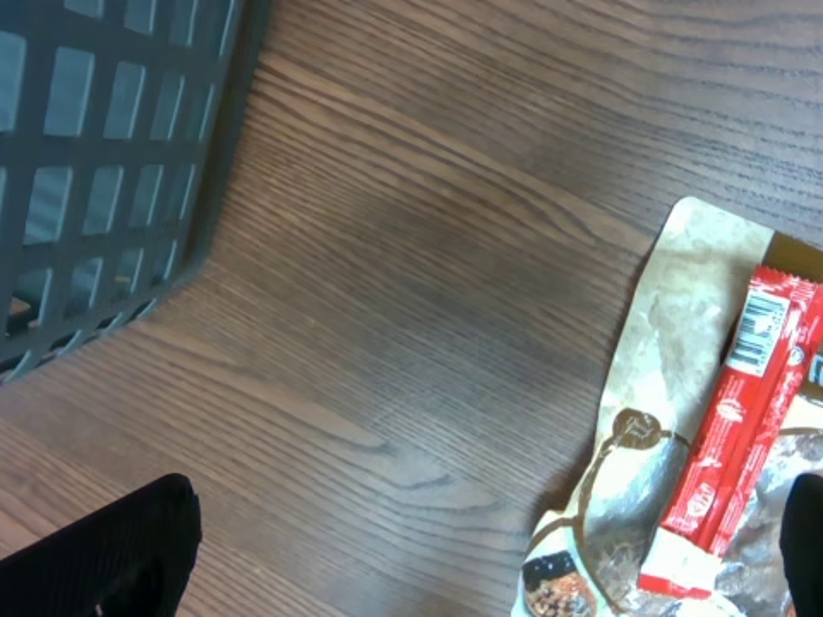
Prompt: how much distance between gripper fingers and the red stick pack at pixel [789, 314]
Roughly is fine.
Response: ~174 millimeters

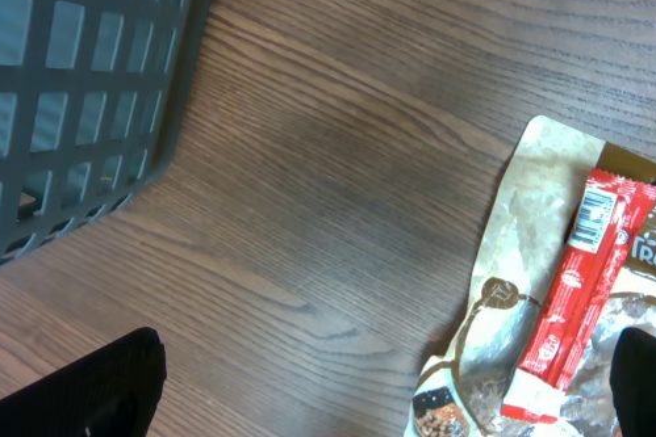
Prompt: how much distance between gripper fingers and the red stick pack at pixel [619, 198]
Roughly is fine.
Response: ~175 millimeters

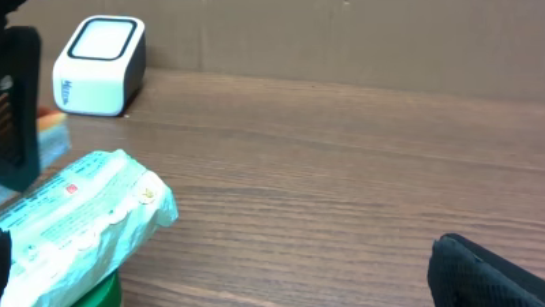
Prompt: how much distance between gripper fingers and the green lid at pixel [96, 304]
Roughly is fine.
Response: ~122 millimeters

